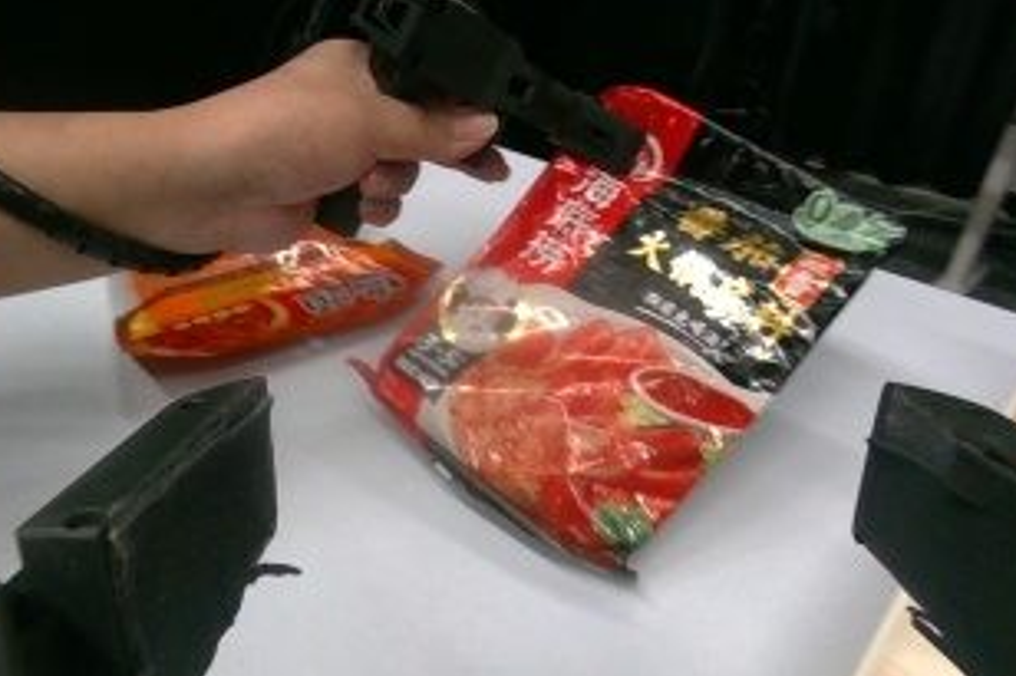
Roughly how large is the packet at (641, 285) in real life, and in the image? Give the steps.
Actual size ≈ 19.9 cm
Opposite edges: (471, 494), (753, 149)
Size in the image = √((753 - 471)² + (494 - 149)²) = 446 px
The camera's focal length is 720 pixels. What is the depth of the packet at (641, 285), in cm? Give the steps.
Distance from the camera = focal length · actual size / size in the image = 720 · 19.9 / 446 = 32.1 cm
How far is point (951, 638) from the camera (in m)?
0.078
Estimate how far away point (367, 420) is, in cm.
36.2
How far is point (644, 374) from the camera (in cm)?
30.0
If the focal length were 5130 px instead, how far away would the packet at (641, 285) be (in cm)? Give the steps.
Distance from the camera = focal length · actual size / size in the image = 5130 · 19.9 / 446 = 228.9 cm
